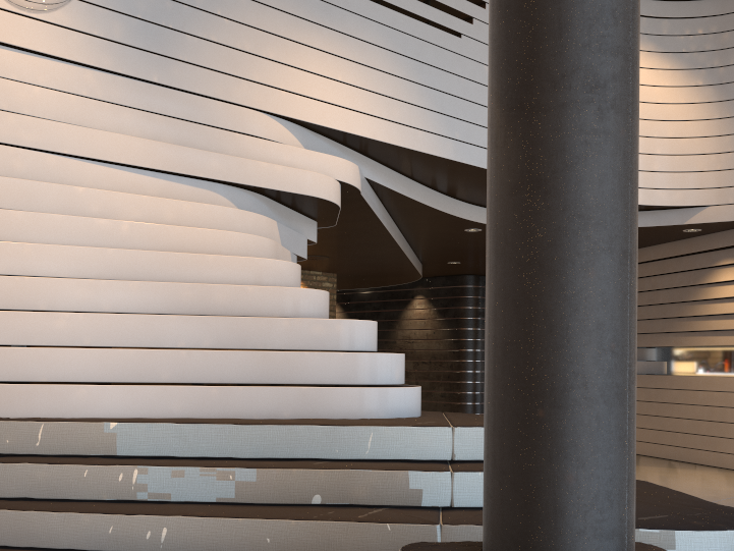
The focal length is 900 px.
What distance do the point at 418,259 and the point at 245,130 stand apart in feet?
24.3

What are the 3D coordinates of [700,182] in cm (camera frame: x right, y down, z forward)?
(347, -95, 973)

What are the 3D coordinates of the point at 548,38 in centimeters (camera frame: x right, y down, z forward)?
(43, -56, 224)

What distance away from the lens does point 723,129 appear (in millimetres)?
9713

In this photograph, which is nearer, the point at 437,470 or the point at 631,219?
the point at 631,219

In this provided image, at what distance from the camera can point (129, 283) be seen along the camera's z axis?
466cm

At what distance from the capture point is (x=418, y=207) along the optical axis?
883cm

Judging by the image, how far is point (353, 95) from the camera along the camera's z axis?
22.2 feet

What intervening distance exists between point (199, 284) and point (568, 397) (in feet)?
9.84

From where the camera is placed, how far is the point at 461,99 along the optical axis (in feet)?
25.3

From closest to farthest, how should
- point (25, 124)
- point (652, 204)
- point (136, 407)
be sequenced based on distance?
point (136, 407), point (25, 124), point (652, 204)

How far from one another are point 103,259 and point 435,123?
353 cm

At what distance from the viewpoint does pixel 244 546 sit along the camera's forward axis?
3644 millimetres

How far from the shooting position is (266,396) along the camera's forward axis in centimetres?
447

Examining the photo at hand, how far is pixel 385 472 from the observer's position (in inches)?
156

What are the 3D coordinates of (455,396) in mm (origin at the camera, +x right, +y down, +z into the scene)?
(1501, 2061, 15249)

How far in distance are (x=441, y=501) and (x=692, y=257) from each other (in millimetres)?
7925

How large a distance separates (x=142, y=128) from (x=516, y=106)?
11.8ft

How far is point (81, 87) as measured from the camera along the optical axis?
16.9 ft

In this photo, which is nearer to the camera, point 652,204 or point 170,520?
point 170,520

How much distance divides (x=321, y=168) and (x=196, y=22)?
1334 mm

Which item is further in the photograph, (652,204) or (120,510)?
(652,204)

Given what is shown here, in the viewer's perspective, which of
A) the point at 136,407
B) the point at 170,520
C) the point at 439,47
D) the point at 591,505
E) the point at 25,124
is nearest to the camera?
the point at 591,505
